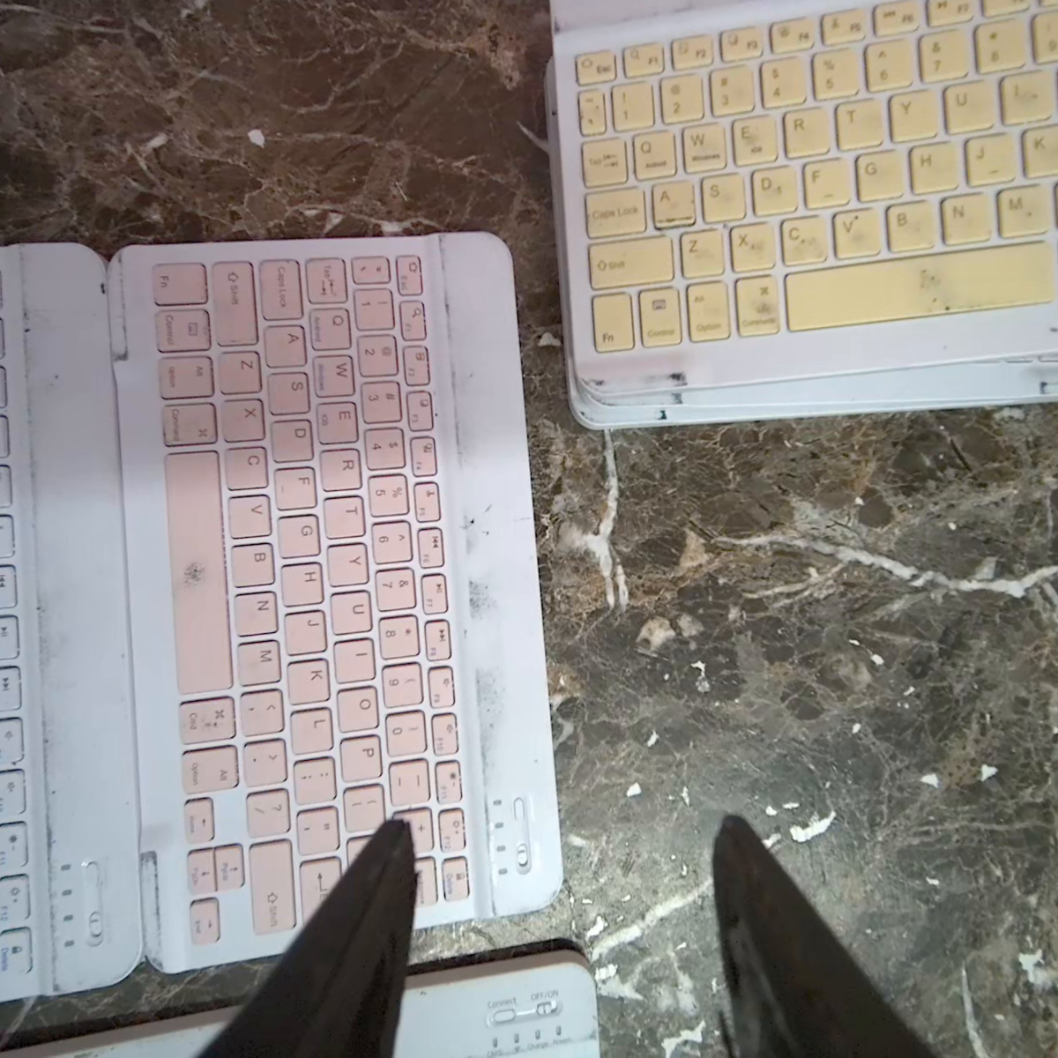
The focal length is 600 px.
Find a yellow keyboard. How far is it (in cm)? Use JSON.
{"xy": [905, 160], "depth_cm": 22.4}
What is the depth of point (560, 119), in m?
0.24
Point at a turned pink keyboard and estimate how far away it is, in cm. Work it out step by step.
Pixel: (300, 420)
Endpoints: (174, 604), (452, 589)
Span in pixels = √((452 - 174)² + (604 - 589)²) = 278 px
True span ≈ 10.0 cm
Distance = focal length × true span / span in pixels = 600 × 10.0 / 278 = 21.6 cm
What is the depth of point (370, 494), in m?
0.23
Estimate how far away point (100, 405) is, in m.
0.22
